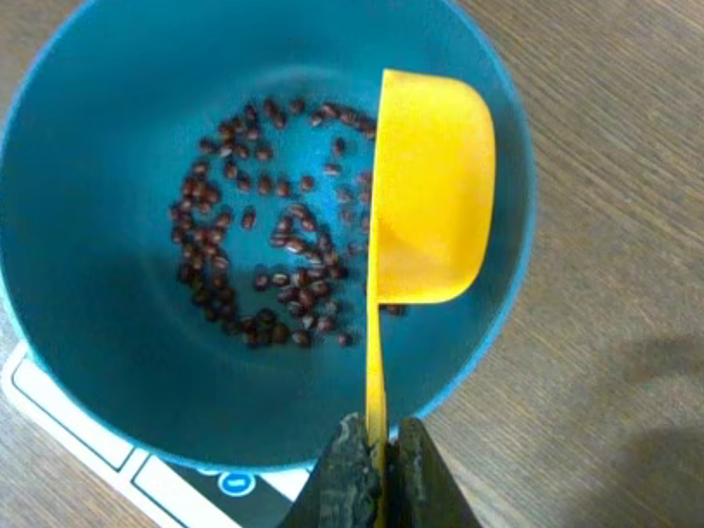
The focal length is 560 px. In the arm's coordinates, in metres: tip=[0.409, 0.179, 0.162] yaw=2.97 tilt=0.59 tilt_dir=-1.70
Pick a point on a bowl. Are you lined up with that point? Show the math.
Bowl: pixel (253, 16)
Going straight down, the gripper lands at: (397, 389)
Offset right in the image ≈ -0.055 m
Offset up in the image ≈ 0.132 m
Image right, in the arm's axes = (cos(yaw), sin(yaw)) = (cos(2.97), sin(2.97)) = (-0.985, 0.171)
Image up, in the arm's axes = (-sin(yaw), cos(yaw)) = (-0.171, -0.985)
Move = offset right · image right + offset up · image up = -0.055 · (-0.985, 0.171) + 0.132 · (-0.171, -0.985) = (0.032, -0.139) m
Target = tip + move = (0.409, 0.179) + (0.032, -0.139) = (0.441, 0.040) m
Distance to move = √(0.032² + (-0.139)²) = 0.143 m
Lined up (within 0.02 m)? 0.143 ≥ 0.02, so no
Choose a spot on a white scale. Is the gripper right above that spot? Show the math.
White scale: pixel (218, 509)
Going straight down, the gripper lands at: (397, 389)
Offset right in the image ≈ -0.078 m
Offset up in the image ≈ -0.059 m
Image right, in the arm's axes = (cos(yaw), sin(yaw)) = (cos(2.97), sin(2.97)) = (-0.985, 0.171)
Image up, in the arm's axes = (-sin(yaw), cos(yaw)) = (-0.171, -0.985)
Move = offset right · image right + offset up · image up = -0.078 · (-0.985, 0.171) + (-0.059) · (-0.171, -0.985) = (0.087, 0.045) m
Target = tip + move = (0.409, 0.179) + (0.087, 0.045) = (0.496, 0.224) m
Distance to move = √(0.087² + 0.045²) = 0.098 m
Lined up (within 0.02 m)? 0.098 ≥ 0.02, so no
